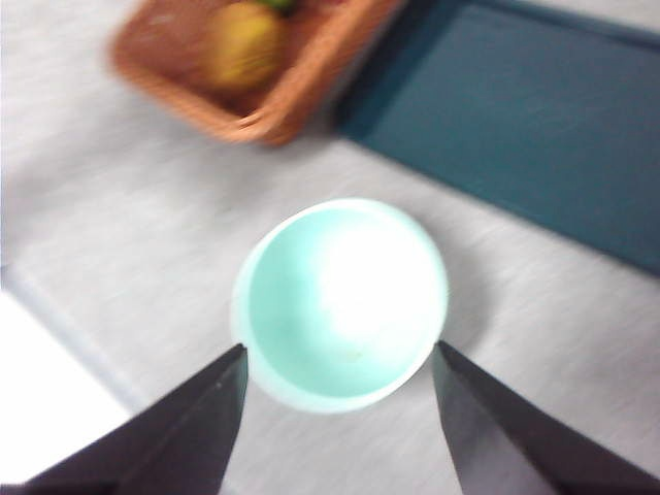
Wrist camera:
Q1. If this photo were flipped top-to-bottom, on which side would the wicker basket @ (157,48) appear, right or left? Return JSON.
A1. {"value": "left"}

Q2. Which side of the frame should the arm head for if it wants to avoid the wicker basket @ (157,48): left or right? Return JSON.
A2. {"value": "right"}

